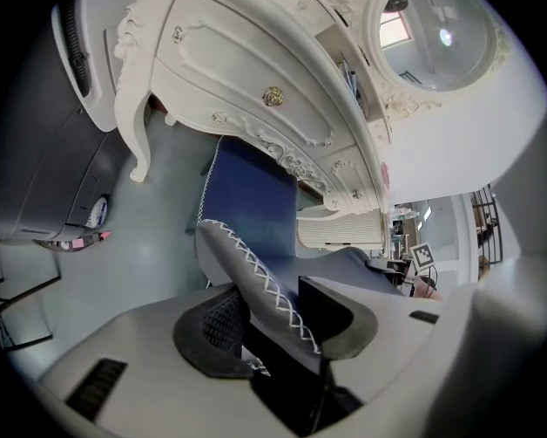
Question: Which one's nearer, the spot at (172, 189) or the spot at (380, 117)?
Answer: spot at (380, 117)

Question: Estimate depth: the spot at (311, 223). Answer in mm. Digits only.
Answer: 1127

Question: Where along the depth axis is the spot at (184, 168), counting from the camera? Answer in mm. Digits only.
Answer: 629

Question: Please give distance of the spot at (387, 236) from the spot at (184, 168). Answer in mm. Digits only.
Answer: 1270

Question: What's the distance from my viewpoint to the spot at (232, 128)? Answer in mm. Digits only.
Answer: 229

